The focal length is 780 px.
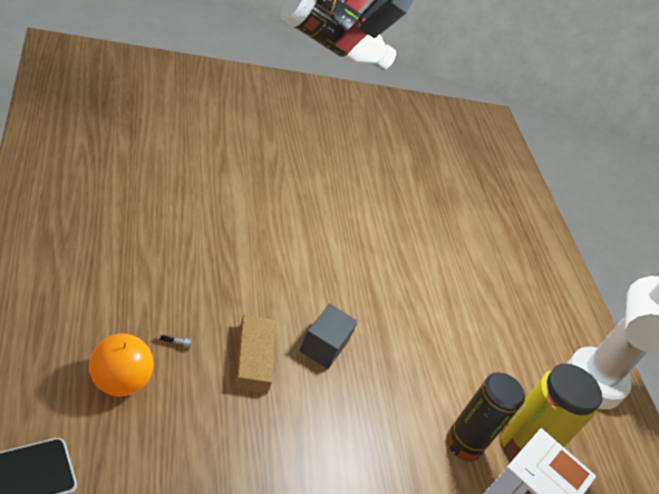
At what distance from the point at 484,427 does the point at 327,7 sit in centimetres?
54.4

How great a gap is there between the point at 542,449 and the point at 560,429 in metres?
0.174

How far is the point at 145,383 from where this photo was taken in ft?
3.048

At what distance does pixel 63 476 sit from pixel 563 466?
1.752 feet

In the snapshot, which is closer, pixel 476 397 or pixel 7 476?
pixel 7 476

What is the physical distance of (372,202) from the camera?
4.396 ft

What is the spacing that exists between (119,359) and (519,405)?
1.563ft

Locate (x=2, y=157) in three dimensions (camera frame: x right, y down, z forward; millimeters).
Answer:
(-490, -134, 1166)

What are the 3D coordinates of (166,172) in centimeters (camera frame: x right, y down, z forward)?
(-26.1, -12.0, 124.6)

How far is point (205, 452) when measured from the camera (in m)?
0.924

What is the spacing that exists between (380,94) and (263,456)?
881 millimetres

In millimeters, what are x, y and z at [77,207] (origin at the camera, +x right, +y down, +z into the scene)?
(-369, -57, 1138)

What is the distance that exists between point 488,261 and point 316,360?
40.6cm

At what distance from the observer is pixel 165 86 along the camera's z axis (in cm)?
140.4

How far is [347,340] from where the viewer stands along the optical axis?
1079 millimetres

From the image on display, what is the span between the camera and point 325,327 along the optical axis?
3.441 feet

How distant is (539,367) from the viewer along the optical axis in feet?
3.860

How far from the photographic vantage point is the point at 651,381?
2332 mm

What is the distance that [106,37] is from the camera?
278.0cm
